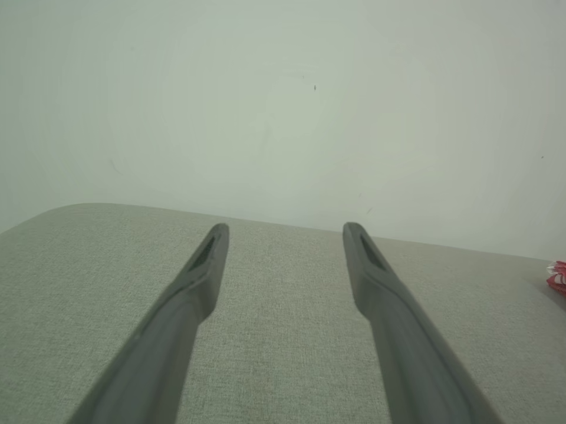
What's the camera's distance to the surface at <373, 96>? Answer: About 62.2 centimetres from the camera.
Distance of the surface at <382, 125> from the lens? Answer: The surface at <382, 125> sits about 64.3 centimetres away.
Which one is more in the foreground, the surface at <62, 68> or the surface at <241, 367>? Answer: Should be the surface at <241, 367>.
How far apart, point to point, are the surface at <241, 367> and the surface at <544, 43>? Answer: They're about 85.0 centimetres apart.
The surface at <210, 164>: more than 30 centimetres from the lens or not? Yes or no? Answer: yes
